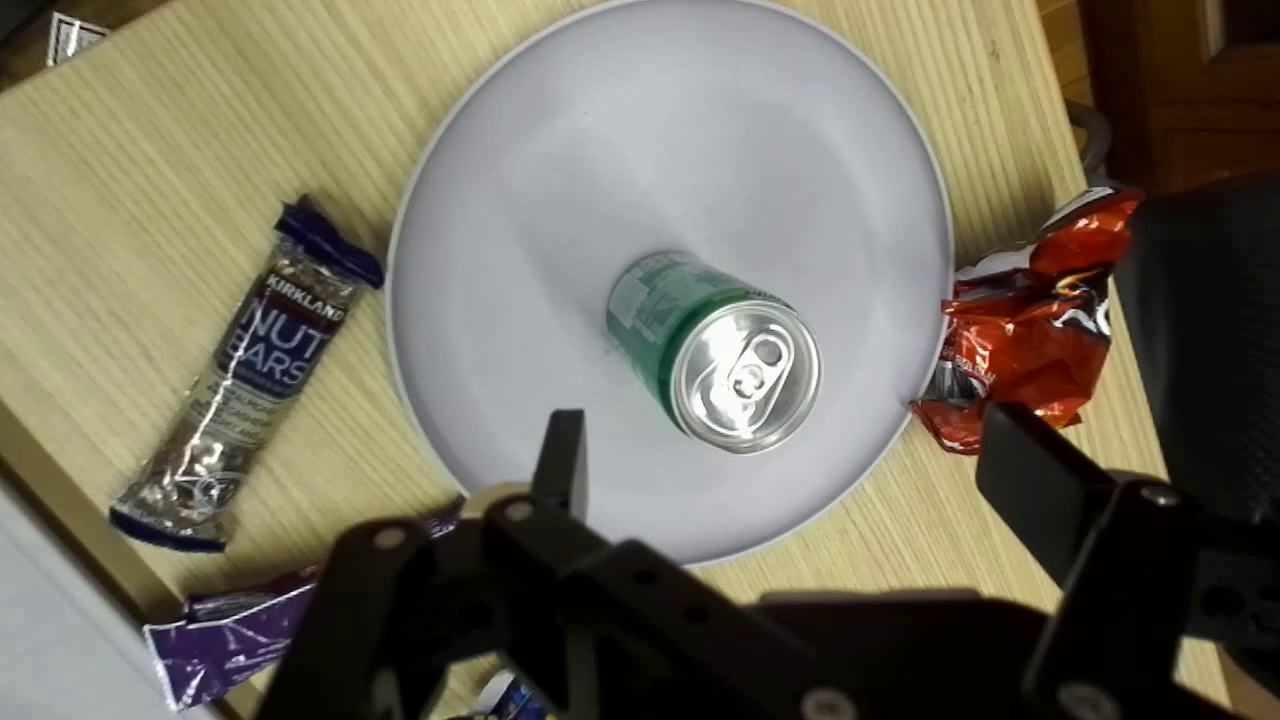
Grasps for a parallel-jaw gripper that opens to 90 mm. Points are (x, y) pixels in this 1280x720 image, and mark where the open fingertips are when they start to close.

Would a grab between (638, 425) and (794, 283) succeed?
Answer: Yes

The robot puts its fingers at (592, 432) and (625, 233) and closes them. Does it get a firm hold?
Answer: No

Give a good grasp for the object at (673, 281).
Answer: [[648, 430], [784, 274]]

